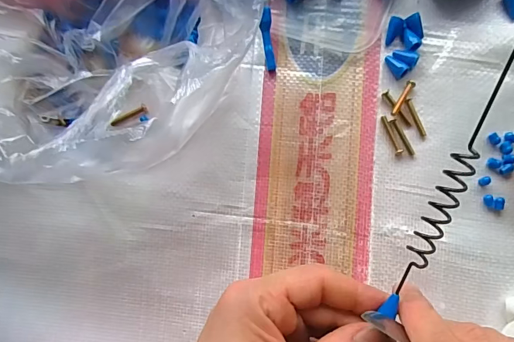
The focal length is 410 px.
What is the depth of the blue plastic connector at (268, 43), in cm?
26.3
